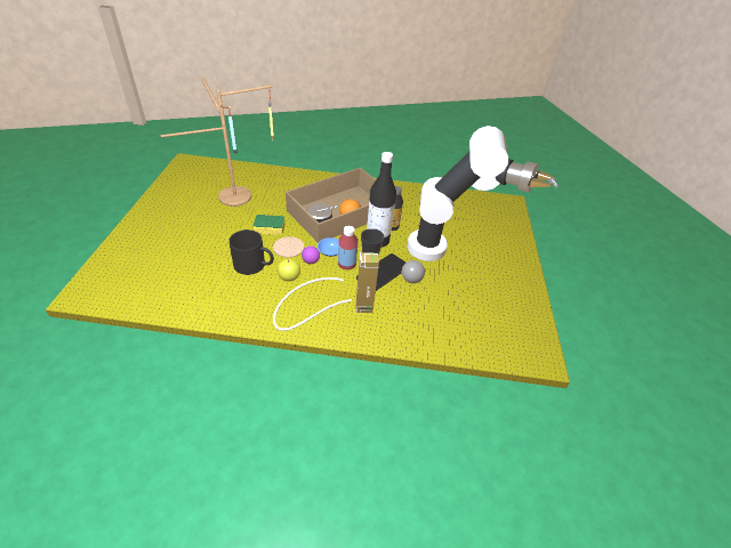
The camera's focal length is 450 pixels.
1. So which is further, the surface at x=354, y=201 or the mug near x=250, y=257? Tell me briefly.
The surface at x=354, y=201 is further.
2. How far off is the bottle near x=383, y=200 from whoever took this picture? (in cm) Tell me briefly.
About 127 cm.
3. Along the viewing direction, how far away is the box near x=367, y=281? (in cm) Tell me briefly.
Close to 112 cm.
4. Is the cup near x=371, y=238 or the surface at x=299, y=172 the nearer one? Tell me briefly.
Looks like the cup near x=371, y=238.
5. The surface at x=420, y=276 or the surface at x=16, y=444: which one is nearer the camera? Tell me briefly.
Pretty sure it's the surface at x=420, y=276.
6. So which is further, the surface at x=457, y=523 or the surface at x=391, y=198? Tell me briefly.
The surface at x=457, y=523.
